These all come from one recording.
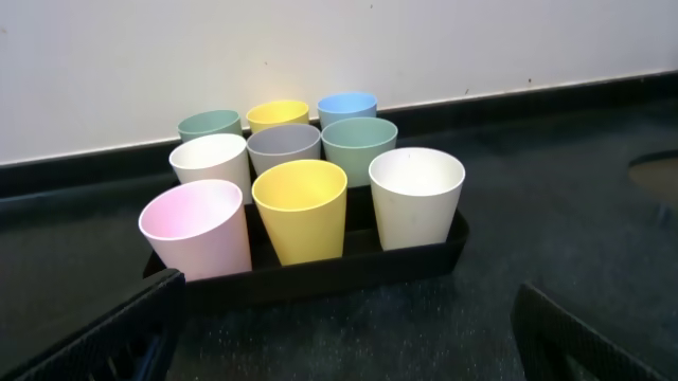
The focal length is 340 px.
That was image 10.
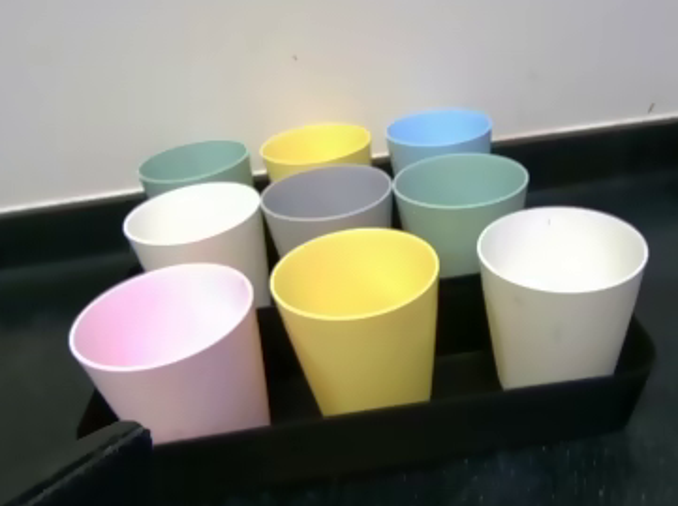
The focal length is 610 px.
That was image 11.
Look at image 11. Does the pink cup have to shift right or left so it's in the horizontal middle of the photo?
Right.
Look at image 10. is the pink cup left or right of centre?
Left.
